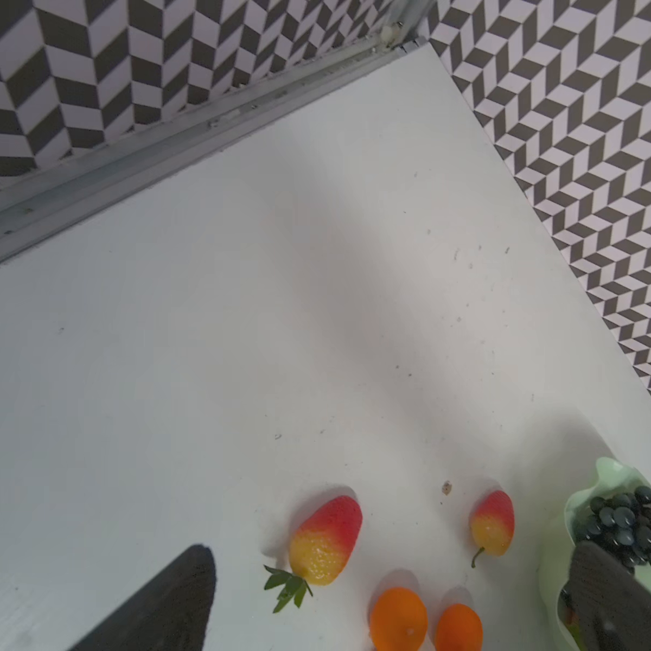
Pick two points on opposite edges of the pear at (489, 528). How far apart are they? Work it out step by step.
Real size ≈ 4.1 cm
Endpoints: (471, 529), (514, 527)
Size in the image = sqrt((514 - 471)^2 + (529 - 527)^2) = 43 px
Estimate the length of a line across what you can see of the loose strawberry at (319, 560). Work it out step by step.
Real size ≈ 4.0 cm
Endpoints: (291, 537), (337, 575)
Size in the image = sqrt((337 - 291)^2 + (575 - 537)^2) = 60 px
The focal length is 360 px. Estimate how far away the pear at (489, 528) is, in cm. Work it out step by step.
Distance from the camera = focal length * real size / size in the image = 360 * 4.1 / 43 = 34.3 cm
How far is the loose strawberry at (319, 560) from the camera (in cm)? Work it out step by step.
Distance from the camera = focal length * real size / size in the image = 360 * 4.0 / 60 = 24.0 cm
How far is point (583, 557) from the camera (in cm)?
8.7
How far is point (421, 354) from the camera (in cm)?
35.5
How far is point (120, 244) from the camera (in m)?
0.245
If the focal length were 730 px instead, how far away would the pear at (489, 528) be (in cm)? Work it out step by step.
Distance from the camera = focal length * real size / size in the image = 730 * 4.1 / 43 = 69.6 cm
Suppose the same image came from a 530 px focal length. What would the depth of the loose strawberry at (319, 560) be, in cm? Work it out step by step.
Distance from the camera = focal length * real size / size in the image = 530 * 4.0 / 60 = 35.3 cm
